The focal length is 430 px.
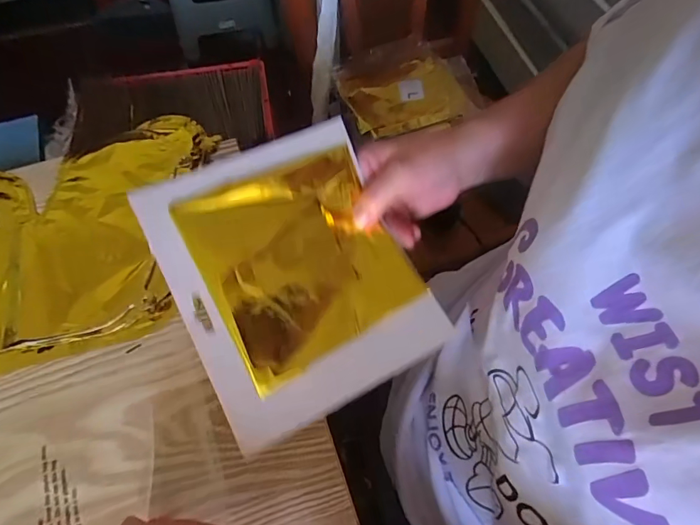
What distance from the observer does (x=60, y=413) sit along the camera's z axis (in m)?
0.33

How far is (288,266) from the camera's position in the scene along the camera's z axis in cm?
31.4

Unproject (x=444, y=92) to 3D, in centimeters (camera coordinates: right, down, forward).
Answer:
(19.2, -34.7, 87.7)

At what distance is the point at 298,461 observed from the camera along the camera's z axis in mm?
310

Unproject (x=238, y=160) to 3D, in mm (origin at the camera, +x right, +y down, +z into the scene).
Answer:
(-83, -76, 319)

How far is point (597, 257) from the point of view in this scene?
22.0cm

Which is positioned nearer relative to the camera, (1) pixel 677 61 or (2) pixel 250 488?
(1) pixel 677 61

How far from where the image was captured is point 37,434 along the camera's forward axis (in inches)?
12.81

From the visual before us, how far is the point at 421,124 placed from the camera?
830 mm

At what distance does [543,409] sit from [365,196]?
0.609 feet

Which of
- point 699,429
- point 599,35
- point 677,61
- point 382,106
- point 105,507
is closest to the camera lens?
point 699,429

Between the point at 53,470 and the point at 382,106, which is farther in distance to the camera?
the point at 382,106

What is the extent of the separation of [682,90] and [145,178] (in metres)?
0.43

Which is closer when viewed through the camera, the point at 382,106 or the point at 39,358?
the point at 39,358

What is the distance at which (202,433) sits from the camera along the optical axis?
1.052 ft

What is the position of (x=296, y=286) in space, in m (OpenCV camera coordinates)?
(-0.039, 0.017, 0.312)

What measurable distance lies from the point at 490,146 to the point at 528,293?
15.3cm

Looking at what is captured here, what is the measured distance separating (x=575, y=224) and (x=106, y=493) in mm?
356

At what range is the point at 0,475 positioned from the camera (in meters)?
0.31

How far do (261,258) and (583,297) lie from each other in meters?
0.20

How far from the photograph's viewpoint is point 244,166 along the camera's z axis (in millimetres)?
319

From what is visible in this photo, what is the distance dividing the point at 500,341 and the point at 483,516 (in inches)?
5.96

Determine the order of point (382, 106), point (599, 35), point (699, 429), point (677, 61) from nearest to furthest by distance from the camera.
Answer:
point (699, 429) < point (677, 61) < point (599, 35) < point (382, 106)
